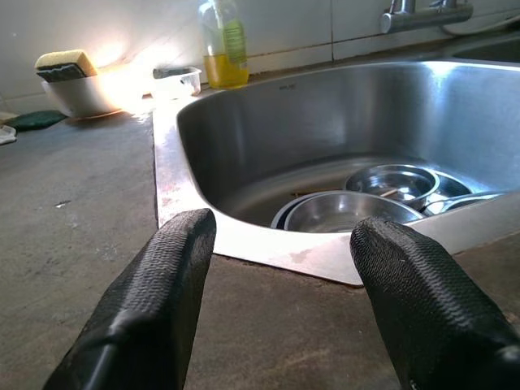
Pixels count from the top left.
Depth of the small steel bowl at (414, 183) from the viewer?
approximately 53.9 centimetres
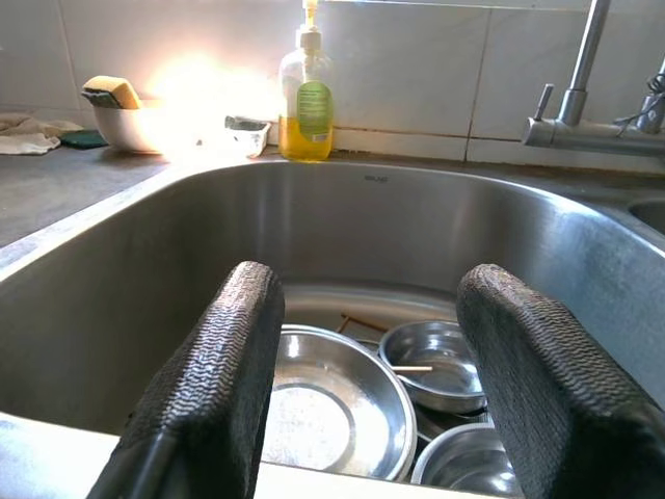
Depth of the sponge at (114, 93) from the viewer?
approximately 48.3 centimetres
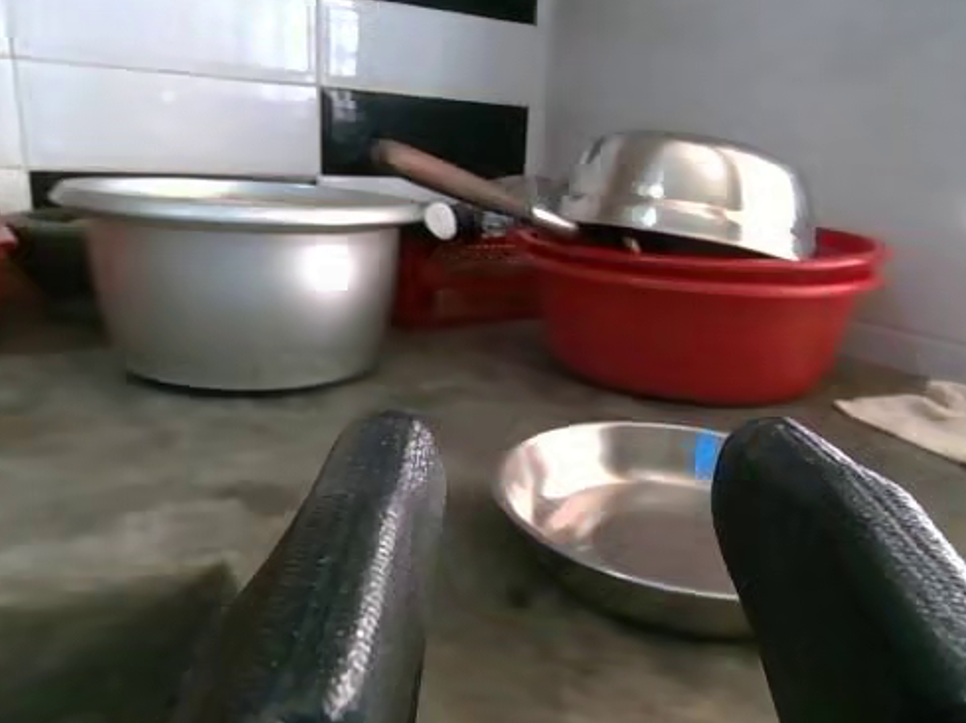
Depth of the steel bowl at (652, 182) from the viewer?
approximately 56.5 centimetres
